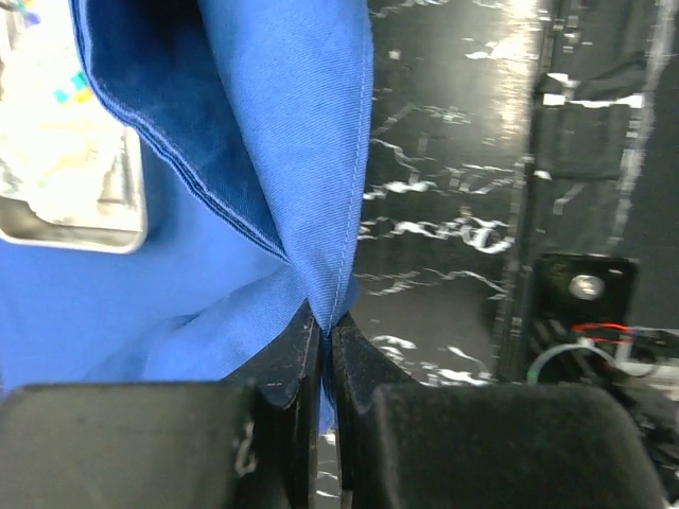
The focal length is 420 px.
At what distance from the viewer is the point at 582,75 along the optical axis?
0.284 meters

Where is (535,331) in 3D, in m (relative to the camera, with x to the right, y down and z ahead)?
(0.168, 0.061, 0.341)

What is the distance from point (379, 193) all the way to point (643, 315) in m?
0.228

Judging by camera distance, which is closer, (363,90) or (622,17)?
(363,90)

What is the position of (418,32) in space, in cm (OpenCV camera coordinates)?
(6.2, -16.0, 29.4)

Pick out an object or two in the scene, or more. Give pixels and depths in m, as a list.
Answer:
- tray (74, 212): 0.383 m
- blue cloth (308, 170): 0.127 m

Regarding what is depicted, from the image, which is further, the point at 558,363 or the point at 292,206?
the point at 558,363

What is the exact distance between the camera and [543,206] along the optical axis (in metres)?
0.314

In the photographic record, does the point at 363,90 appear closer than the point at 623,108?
Yes

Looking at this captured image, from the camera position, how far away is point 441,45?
29.4 cm

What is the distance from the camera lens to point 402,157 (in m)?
0.320

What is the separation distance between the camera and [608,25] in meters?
0.273

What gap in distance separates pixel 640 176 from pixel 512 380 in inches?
7.37

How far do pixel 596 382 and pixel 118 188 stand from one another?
38.8 cm

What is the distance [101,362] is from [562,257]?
45.0cm

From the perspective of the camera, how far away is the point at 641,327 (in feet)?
1.064

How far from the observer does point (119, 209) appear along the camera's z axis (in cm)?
37.3

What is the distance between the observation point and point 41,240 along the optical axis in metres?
0.376
